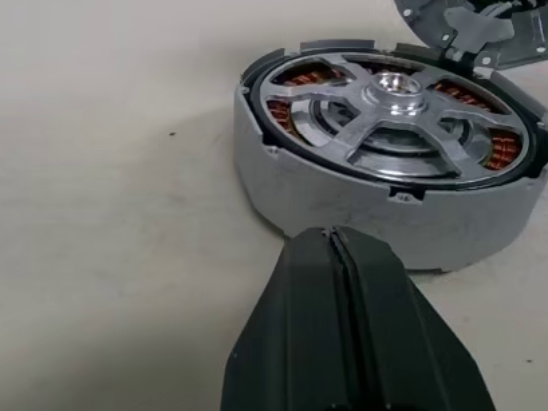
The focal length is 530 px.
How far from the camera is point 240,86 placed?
155 mm

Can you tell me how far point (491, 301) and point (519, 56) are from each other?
7.7 centimetres

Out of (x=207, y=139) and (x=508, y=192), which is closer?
(x=508, y=192)

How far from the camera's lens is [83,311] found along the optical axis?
119mm

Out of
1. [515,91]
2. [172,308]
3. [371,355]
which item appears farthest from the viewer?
[515,91]

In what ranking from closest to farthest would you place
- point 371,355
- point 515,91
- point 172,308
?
point 371,355 → point 172,308 → point 515,91

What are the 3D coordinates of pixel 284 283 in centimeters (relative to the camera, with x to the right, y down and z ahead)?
(0.1, 1.1, 7.5)

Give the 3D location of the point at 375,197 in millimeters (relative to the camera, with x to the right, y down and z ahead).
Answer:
(24, -2, 126)

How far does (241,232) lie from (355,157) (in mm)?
38

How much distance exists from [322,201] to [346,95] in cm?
3.7

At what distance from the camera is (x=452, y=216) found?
12.9 centimetres

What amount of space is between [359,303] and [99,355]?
0.214ft

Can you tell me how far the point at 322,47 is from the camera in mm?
178

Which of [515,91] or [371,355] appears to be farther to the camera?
[515,91]

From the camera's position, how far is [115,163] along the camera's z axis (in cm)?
16.3

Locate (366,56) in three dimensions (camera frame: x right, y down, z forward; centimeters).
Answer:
(3.1, -5.0, 17.6)

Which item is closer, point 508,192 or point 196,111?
point 508,192

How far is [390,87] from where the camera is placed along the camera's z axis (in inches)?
5.98

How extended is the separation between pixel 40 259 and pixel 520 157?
127mm

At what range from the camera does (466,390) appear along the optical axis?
0.202 feet

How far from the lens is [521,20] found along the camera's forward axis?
154 millimetres

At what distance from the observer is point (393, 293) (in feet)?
0.231

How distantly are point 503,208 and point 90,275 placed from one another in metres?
0.104
